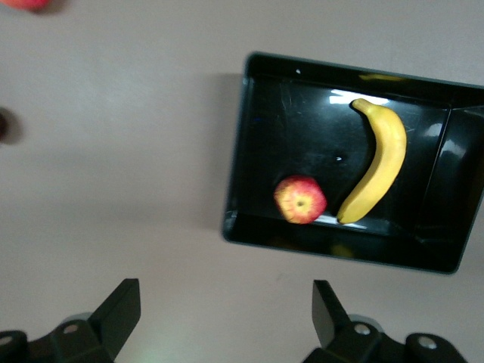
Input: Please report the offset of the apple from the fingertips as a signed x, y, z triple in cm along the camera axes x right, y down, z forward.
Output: 8.8, -4.1, 24.1
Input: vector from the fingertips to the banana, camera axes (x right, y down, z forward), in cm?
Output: 20.5, -9.4, 25.9
